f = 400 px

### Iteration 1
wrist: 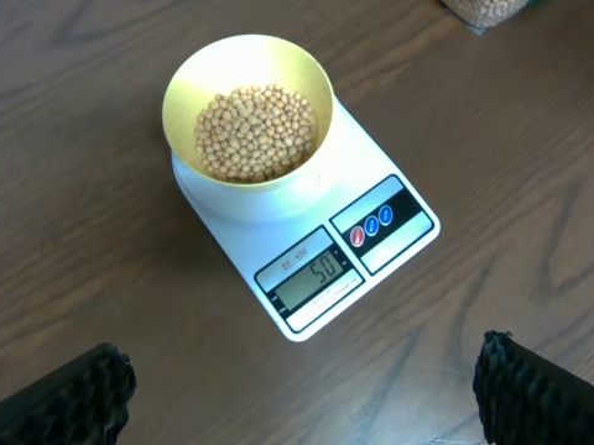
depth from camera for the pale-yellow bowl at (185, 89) ~29.7 centimetres.
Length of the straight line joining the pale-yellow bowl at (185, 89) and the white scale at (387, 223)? ~18.4 centimetres.
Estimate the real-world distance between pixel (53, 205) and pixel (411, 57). ~35.4 centimetres.
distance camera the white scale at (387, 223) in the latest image ~31.9 centimetres.

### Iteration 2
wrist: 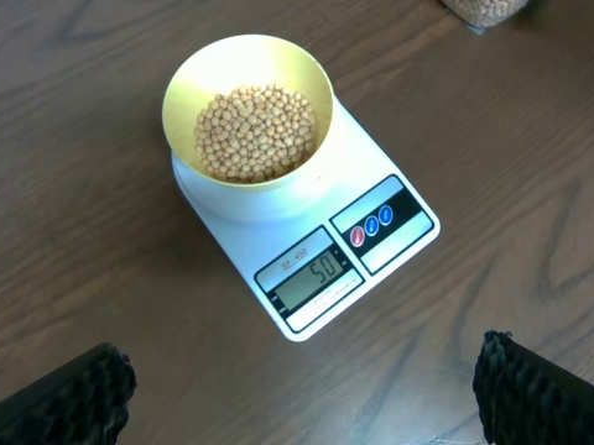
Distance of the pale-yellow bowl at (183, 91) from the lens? ~29.3 centimetres.
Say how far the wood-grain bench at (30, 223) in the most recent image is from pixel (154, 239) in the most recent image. ~11.0 centimetres.
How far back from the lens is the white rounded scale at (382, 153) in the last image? ~33.3 centimetres.
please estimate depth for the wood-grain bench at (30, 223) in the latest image ~34.5 centimetres.
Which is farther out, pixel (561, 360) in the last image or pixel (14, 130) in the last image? Pixel (14, 130) in the last image.
